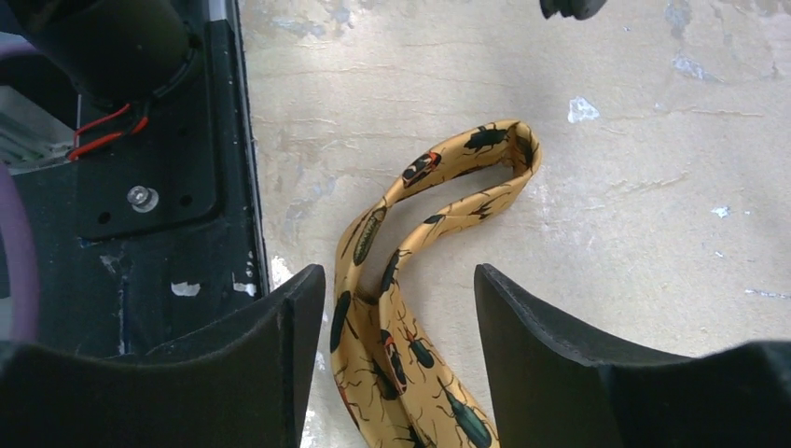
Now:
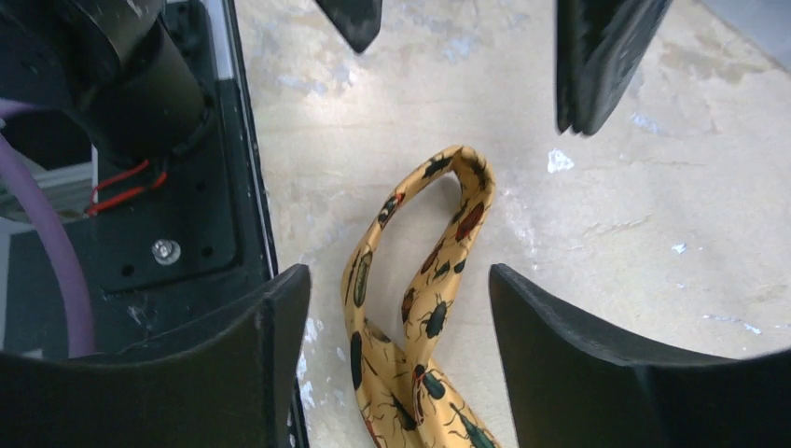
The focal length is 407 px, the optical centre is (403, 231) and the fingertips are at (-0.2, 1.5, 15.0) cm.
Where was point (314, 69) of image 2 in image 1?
[312, 10]
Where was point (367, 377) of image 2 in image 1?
[347, 340]
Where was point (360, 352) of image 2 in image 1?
[345, 312]
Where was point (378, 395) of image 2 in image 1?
[356, 359]
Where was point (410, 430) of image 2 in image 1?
[391, 400]
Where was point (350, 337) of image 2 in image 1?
[337, 296]
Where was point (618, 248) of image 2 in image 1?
[646, 210]
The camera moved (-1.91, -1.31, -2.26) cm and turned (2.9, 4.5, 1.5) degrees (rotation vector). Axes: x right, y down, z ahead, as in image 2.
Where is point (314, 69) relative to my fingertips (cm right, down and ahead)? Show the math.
Match in image 1: (312, 10)
Lens distortion: small
Corrected for the turn = (312, 10) rotated by (-2.9, -4.5, -1.5) degrees = (275, 34)
Parallax in x = 275 - 314 = -39 px
Pixels from centre = 275 - 403 = -128 px
Depth = (focal length × move right - pixels from centre × move ahead) / parallax = (407 × (-1.91) - (-128) × (-2.26)) / (-39) = (-777.37 - 289.28) / (-39) = -1066.65 / (-39) = 27.4 cm
Right of the camera = (x - centre x) × depth / focal length = (314 - 403) × 27.4 / 407 = -6.0 cm
Down from the camera = (y - centre y) × depth / focal length = (69 - 231) × 27.4 / 407 = -10.9 cm
From the fingertips = (right, down, depth) - fingertips = (-6.0, -10.9, 27.4) - (-0.2, 1.5, 15.0) = (-5.8, -12.4, 12.4) cm
If I closed now, would that point be between the fingertips? no
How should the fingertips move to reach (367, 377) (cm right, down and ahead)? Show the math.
Match in image 1: (347, 340)
Lens distortion: small
Corrected for the turn = (347, 340) rotated by (-2.9, -4.5, -1.5) degrees = (316, 366)
Parallax in x = 316 - 367 = -51 px
Pixels from centre = 316 - 403 = -87 px
Depth = (focal length × move right - pixels from centre × move ahead) / parallax = (407 × (-1.91) - (-87) × (-2.26)) / (-51) = (-777.37 - 196.62) / (-51) = -973.99 / (-51) = 19.1 cm
Right of the camera = (x - centre x) × depth / focal length = (367 - 403) × 19.1 / 407 = -1.7 cm
Down from the camera = (y - centre y) × depth / focal length = (377 - 231) × 19.1 / 407 = 6.9 cm
From the fingertips = (right, down, depth) - fingertips = (-1.7, 6.9, 19.1) - (-0.2, 1.5, 15.0) = (-1.5, 5.4, 4.1) cm
If I closed now, would that point be between the fingertips? no
